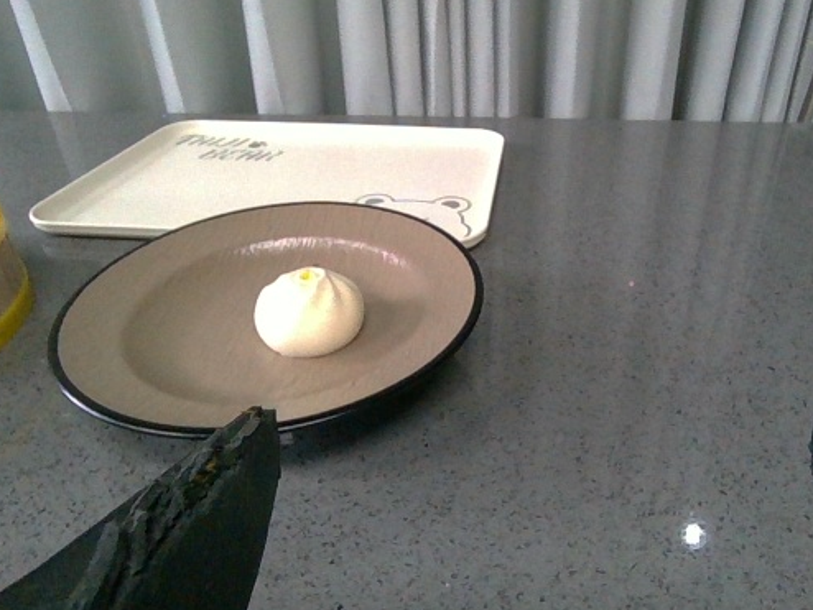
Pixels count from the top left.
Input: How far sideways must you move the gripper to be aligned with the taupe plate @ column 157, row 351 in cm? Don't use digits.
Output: left eighteen centimetres
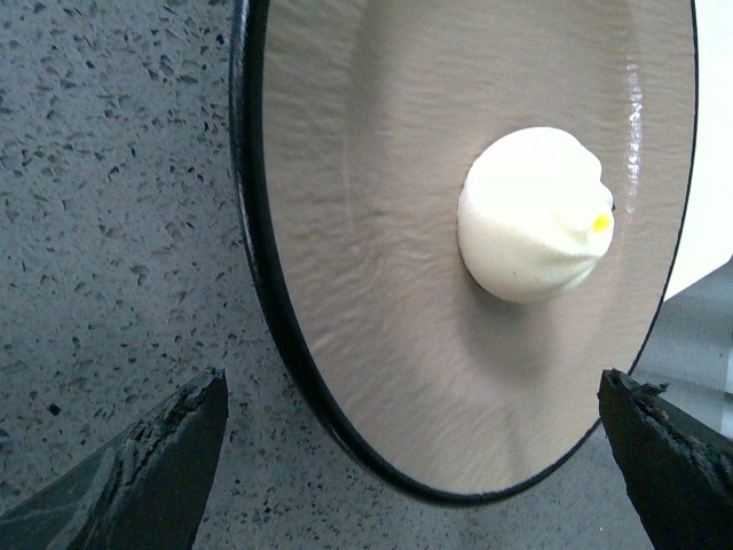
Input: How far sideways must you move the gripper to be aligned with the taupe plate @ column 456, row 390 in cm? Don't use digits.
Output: right two centimetres
